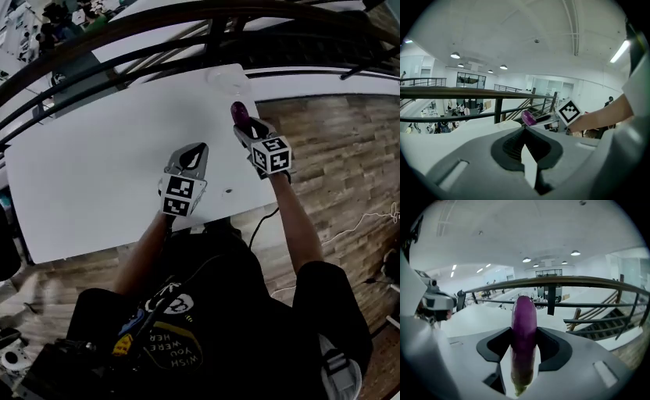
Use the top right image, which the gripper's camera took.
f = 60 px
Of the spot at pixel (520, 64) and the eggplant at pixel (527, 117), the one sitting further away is the spot at pixel (520, 64).
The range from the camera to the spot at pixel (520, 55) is 3.8 m.
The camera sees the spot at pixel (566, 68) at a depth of 2.8 m.
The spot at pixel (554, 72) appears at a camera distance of 3.2 m.
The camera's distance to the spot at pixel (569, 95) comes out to 4.6 m.
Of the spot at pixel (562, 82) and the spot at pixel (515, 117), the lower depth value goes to the spot at pixel (515, 117).
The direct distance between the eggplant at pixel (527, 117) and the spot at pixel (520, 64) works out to 5.0 m.
